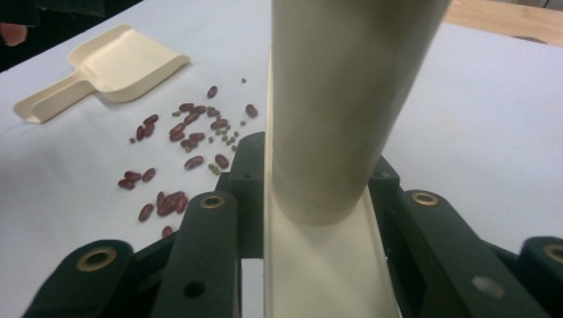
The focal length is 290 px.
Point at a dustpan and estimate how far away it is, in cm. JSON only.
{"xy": [122, 62], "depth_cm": 38.5}
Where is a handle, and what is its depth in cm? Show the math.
Position in the image: (40, 107)
Edge pixels: (21, 117), (86, 82)
Span in pixels = sqrt((86 - 21)^2 + (117 - 82)^2) = 74 px
Real span ≈ 8.2 cm
Depth = focal length * real span / span in pixels = 290 * 8.2 / 74 = 32.1 cm
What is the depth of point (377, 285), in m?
0.066
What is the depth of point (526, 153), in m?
0.196
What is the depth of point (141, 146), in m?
0.274
